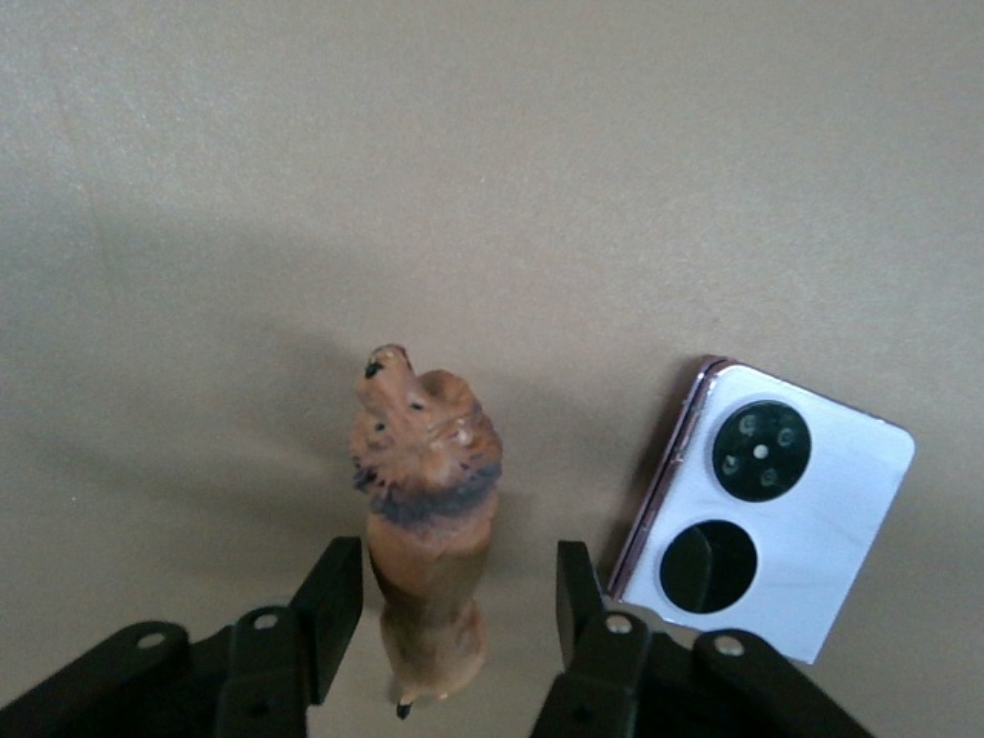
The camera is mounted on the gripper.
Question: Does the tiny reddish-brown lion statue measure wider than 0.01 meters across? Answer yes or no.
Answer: Yes.

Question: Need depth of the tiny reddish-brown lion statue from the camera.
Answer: 0.116 meters.

